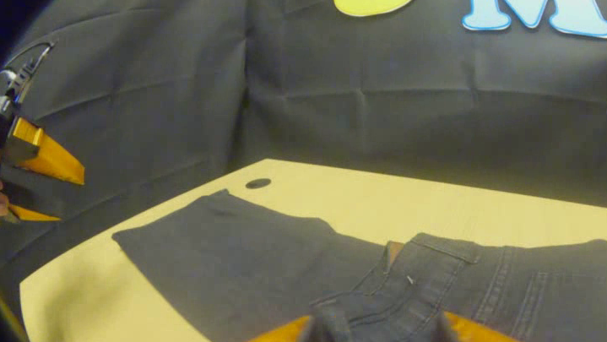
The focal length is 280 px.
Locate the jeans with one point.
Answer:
[427,290]

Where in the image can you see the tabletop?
(89,315)

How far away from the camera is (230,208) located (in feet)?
1.489

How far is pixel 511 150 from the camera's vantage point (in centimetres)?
47.9

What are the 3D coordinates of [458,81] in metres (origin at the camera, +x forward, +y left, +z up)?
(0.536, -0.351, 0.256)

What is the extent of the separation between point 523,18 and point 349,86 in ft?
1.747

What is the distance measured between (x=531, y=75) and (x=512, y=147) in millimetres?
202

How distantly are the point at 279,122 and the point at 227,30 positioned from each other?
0.589 metres

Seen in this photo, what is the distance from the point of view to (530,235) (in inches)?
9.77

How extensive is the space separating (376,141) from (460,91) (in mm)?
288

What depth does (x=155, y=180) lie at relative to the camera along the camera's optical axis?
108.5 cm

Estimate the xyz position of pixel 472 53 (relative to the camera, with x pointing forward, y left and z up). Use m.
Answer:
(0.492, -0.368, 0.332)

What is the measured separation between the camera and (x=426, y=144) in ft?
2.099

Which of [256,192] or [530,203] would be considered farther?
[256,192]

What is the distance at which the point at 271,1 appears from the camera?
0.896m

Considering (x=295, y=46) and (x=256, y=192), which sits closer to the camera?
(x=256, y=192)

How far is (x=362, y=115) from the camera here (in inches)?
29.93

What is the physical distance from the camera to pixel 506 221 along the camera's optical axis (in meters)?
0.293

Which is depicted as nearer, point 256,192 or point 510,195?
point 510,195
